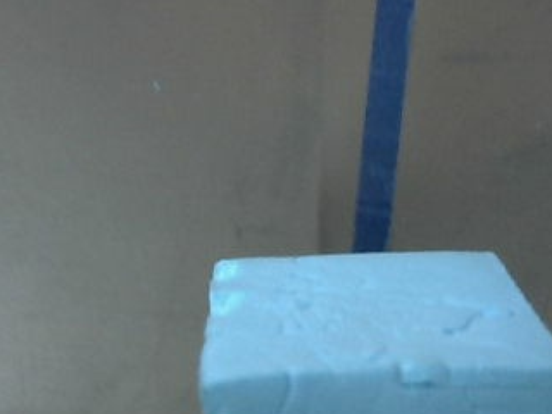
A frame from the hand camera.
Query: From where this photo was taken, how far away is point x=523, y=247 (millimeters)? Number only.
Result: 230
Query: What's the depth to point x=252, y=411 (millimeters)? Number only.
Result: 126
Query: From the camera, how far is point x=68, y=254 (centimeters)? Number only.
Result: 23.4
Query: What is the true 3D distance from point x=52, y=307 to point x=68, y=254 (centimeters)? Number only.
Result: 1.7
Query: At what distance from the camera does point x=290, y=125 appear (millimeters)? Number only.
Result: 225
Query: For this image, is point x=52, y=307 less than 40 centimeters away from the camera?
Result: Yes.
